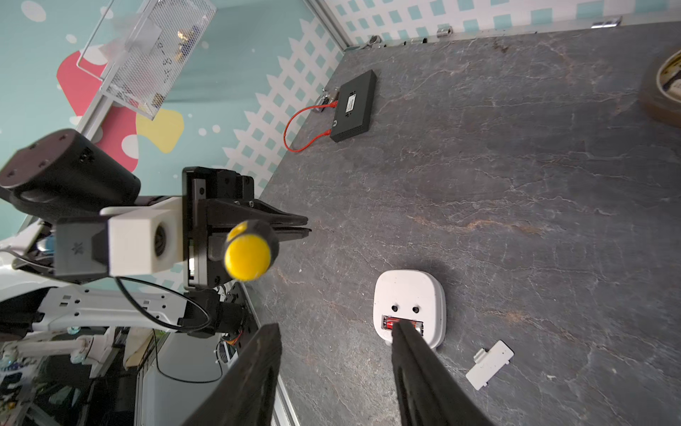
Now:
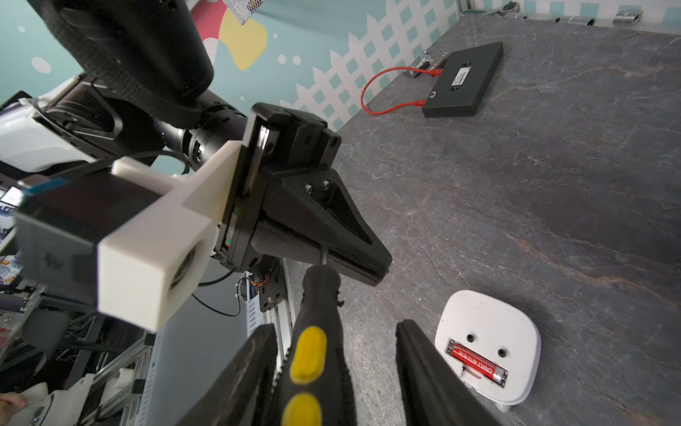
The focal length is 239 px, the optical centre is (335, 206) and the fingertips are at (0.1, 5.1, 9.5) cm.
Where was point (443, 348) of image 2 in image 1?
[380, 325]
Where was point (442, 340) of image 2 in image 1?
[378, 319]
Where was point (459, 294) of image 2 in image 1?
[381, 277]
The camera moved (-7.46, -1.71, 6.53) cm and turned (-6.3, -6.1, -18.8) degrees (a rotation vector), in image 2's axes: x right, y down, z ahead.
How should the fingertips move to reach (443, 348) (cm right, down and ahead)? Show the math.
Same point in image 1: (380, 325)
Lens distortion: small
Corrected for the turn = (380, 325) rotated by (6.3, 6.1, 18.8) degrees = (368, 308)
Disparity in x = 368 − 443 = -75 px
Pixels from centre = 368 − 335 = 33 px
Depth = (focal length × move right − pixels from centre × move ahead) ÷ disparity = (239 × (-7.46) − 33 × 6.53) ÷ (-75) = (-1782.94 − 215.49) ÷ (-75) = -1998.43 ÷ (-75) = 26.6 cm
Right of the camera ≈ 12.2 cm
Down from the camera ≈ 14.8 cm
Offset = (right, down, depth) − fingertips = (12.2, 14.8, 26.6) − (0.1, 5.1, 9.5) = (12.1, 9.7, 17.1) cm
Would the fingertips close on that exact spot? no
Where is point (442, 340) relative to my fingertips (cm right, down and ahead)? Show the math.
Same point in image 1: (378, 319)
Lens distortion: small
Corrected for the turn = (378, 319) rotated by (6.3, 6.1, 18.8) degrees = (368, 302)
Disparity in x = 368 − 442 = -74 px
Pixels from centre = 368 − 335 = 33 px
Depth = (focal length × move right − pixels from centre × move ahead) ÷ disparity = (239 × (-7.46) − 33 × 6.53) ÷ (-74) = (-1782.94 − 215.49) ÷ (-74) = -1998.43 ÷ (-74) = 27.0 cm
Right of the camera ≈ 12.2 cm
Down from the camera ≈ 14.2 cm
Offset = (right, down, depth) − fingertips = (12.2, 14.2, 27.0) − (0.1, 5.1, 9.5) = (12.1, 9.1, 17.5) cm
Would the fingertips close on that exact spot? no
